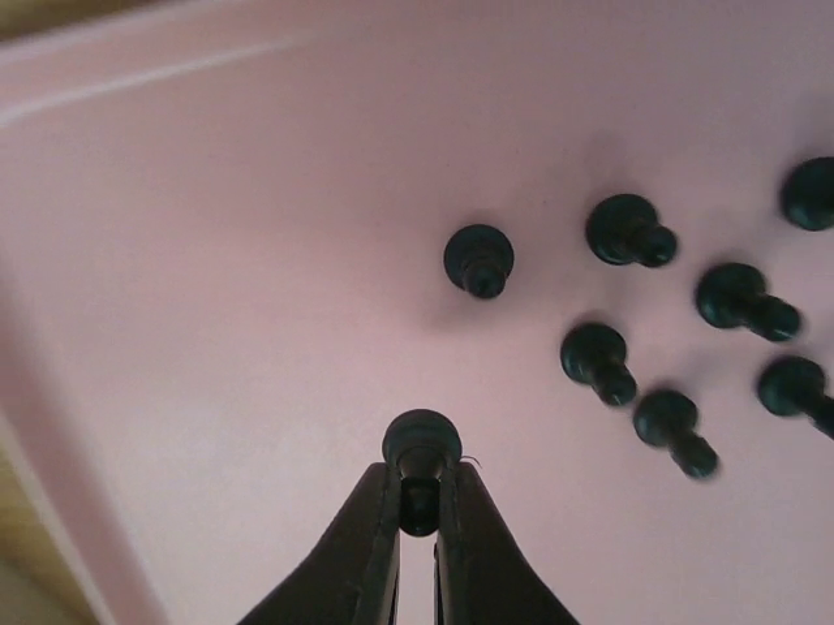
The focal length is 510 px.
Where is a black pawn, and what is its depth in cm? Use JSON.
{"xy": [731, 293], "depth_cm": 11.3}
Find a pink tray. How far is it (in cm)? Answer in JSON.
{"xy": [241, 181], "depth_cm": 11.4}
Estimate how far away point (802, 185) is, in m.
0.107
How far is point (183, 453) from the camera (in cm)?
13.9
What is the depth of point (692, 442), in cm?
11.5
